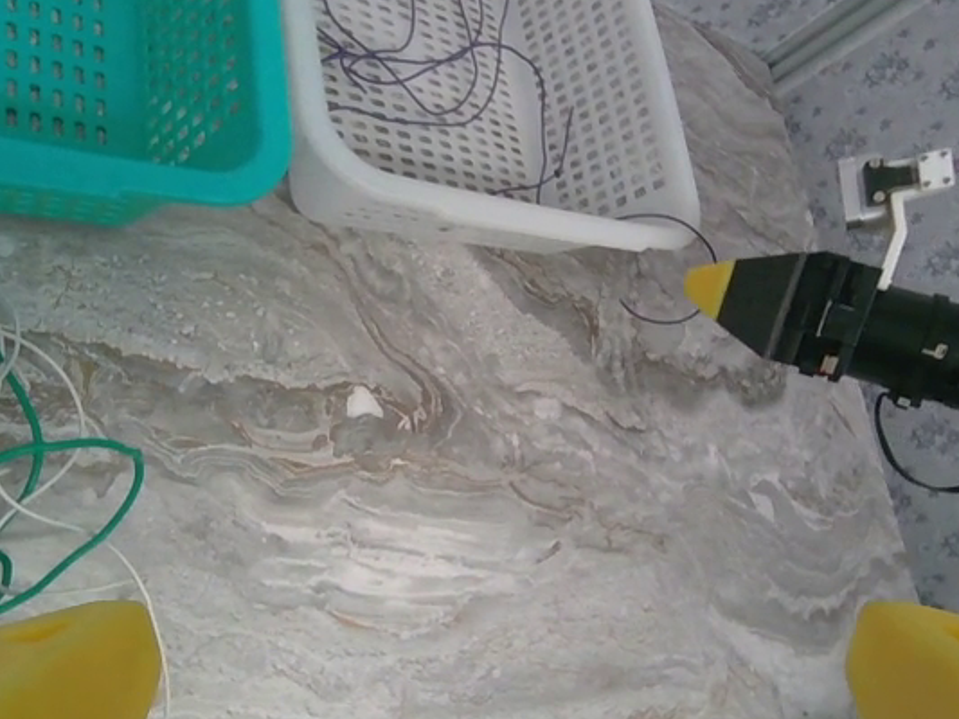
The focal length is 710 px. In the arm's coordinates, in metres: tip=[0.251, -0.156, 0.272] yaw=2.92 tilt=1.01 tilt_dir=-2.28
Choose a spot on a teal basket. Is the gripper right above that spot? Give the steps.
Teal basket: pixel (96, 83)
Spot straight below the gripper: (126, 660)
Gap right in the picture ≈ -0.065 m
Gap up in the picture ≈ 0.261 m
Picture right, in the arm's axes = (cos(yaw), sin(yaw)) = (cos(2.92), sin(2.92)) = (-0.976, 0.220)
Picture up, in the arm's axes = (-sin(yaw), cos(yaw)) = (-0.220, -0.976)
Move = gap right × picture right + gap up × picture up = -0.065 × (-0.976, 0.220) + 0.261 × (-0.220, -0.976) = (0.006, -0.269) m
Goal = tip + move = (0.251, -0.156) + (0.006, -0.269) = (0.257, -0.425) m
Distance to move = √(0.006² + (-0.269)²) = 0.269 m
Lined up (within 0.02 m)? 0.269 ≥ 0.02, so no
